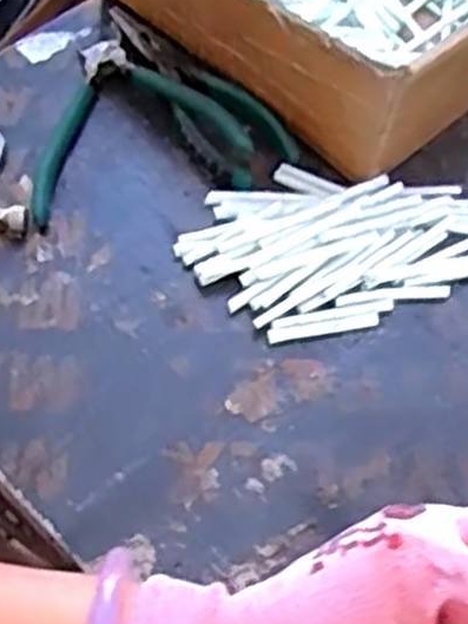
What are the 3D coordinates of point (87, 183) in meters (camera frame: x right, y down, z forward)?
(-0.084, -0.074, 0.517)

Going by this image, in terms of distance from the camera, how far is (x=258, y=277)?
476 millimetres

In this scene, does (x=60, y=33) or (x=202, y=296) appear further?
(x=60, y=33)

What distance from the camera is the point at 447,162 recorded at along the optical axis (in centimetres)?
54.5

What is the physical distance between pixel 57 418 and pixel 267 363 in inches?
4.29

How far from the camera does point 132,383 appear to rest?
45.2cm

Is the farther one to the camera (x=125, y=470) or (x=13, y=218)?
(x=13, y=218)

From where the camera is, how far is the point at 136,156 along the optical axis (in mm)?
527

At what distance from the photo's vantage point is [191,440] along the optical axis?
434 mm

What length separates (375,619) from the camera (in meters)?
0.253

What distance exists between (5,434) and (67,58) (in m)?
0.253

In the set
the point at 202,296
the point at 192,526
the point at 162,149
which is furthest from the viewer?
the point at 162,149

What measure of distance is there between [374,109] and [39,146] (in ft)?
0.630

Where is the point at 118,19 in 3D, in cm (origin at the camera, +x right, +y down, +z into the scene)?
(-7.3, -18.3, 56.9)

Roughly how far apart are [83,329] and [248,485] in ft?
0.390

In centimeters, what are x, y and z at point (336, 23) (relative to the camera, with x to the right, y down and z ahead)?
(6.2, -17.6, 55.5)

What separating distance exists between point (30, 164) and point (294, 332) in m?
0.182

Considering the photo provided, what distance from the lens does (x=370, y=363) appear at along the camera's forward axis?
1.531 ft

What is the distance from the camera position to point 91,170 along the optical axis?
52.3cm

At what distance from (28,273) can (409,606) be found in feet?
0.975

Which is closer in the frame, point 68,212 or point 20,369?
point 20,369

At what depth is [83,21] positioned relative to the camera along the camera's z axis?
0.579 metres

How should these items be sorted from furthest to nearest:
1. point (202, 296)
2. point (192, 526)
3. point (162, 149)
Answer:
1. point (162, 149)
2. point (202, 296)
3. point (192, 526)
